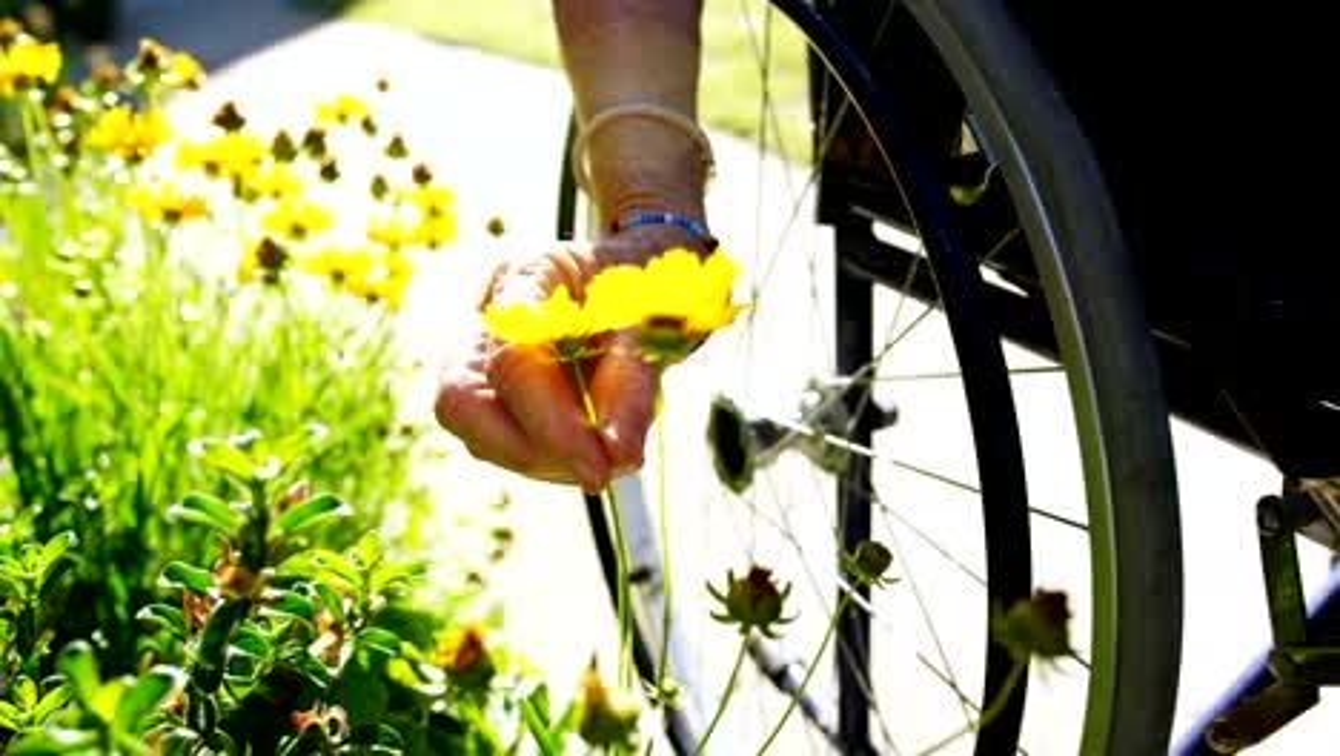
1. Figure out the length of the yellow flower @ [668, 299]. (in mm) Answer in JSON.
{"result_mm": 58}
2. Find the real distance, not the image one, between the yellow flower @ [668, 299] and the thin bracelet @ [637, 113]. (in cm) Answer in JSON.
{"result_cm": 32.9}
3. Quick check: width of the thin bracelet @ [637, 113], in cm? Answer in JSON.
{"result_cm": 6.1}
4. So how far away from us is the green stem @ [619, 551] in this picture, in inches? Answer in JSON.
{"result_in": 48.7}
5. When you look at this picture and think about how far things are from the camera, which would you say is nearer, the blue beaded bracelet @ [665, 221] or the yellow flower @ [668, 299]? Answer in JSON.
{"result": "yellow flower"}
